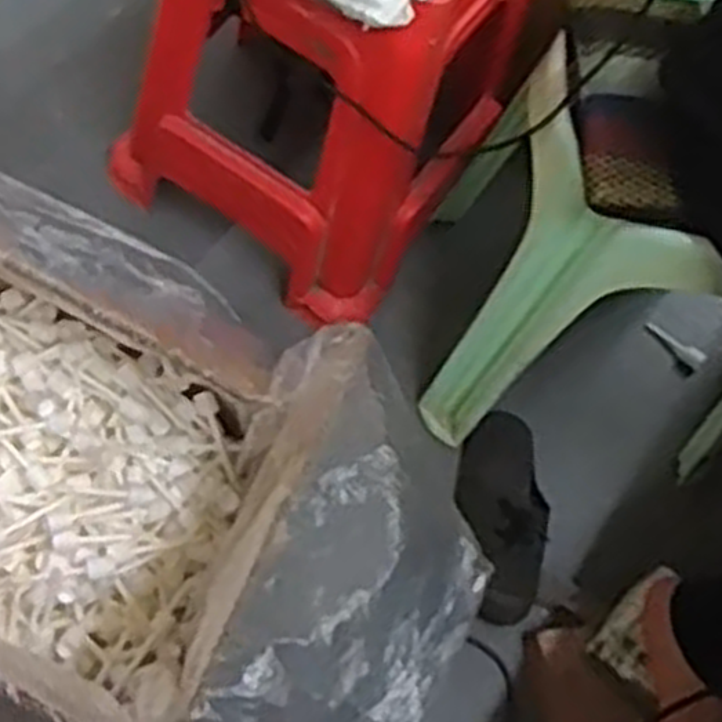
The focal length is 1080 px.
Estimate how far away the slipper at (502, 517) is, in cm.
116.3
